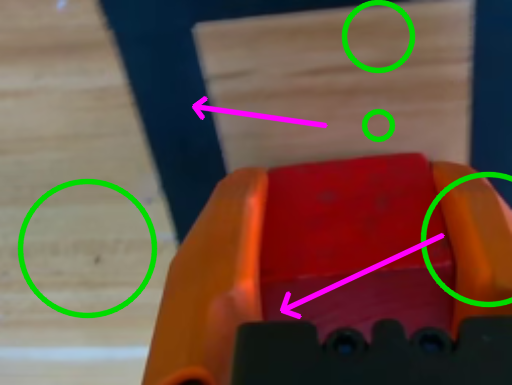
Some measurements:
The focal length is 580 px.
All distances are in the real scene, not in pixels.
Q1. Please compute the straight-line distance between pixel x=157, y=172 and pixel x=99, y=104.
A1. Roughly 0.9 inches.

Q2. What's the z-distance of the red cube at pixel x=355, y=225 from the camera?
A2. Roughly 4.9 inches.

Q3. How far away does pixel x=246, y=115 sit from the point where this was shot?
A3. Roughly 5.7 inches.

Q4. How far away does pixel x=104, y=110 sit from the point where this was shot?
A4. Roughly 5.9 inches.

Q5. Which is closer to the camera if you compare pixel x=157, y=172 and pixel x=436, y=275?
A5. Pixel x=436, y=275.

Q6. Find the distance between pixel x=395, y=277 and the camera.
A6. Roughly 4.6 inches.

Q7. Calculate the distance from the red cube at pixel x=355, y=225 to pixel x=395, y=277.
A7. Roughly 0.6 inches.

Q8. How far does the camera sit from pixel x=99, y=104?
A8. Roughly 5.8 inches.

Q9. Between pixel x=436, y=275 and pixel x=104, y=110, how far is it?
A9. Roughly 3.5 inches.

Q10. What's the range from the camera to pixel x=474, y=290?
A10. Roughly 4.0 inches.

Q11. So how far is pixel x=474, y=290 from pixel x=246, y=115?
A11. Roughly 2.7 inches.

